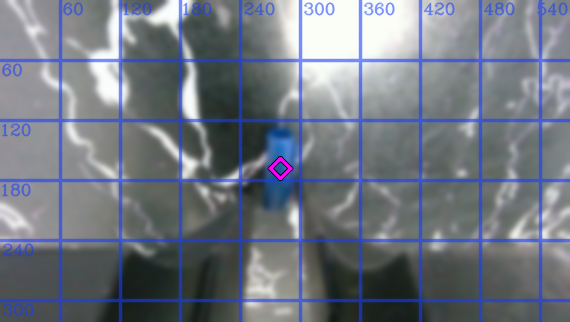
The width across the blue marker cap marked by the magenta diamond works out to 1.4 cm.
